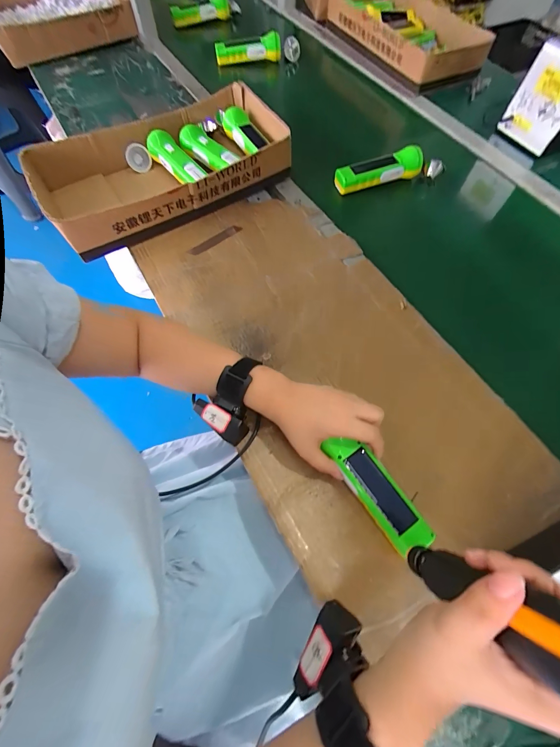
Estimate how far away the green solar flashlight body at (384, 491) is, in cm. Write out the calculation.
Edge pixels: (337, 438), (419, 547)
Real size ≈ 15.3 cm
Size in pixels = √((419 − 337)² + (547 − 438)²) = 136 px
Focal length ≈ 310 px
Distance from the camera = focal length × real size / size in pixels = 310 × 15.3 / 136 = 34.9 cm
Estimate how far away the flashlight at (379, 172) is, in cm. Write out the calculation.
Edge pixels: (334, 186), (423, 157)
Real size ≈ 18.5 cm
Size in pixels = √((423 − 334)² + (186 − 157)²) = 94 px
Distance from the camera = focal length × real size / size in pixels = 310 × 18.5 / 94 = 61.0 cm
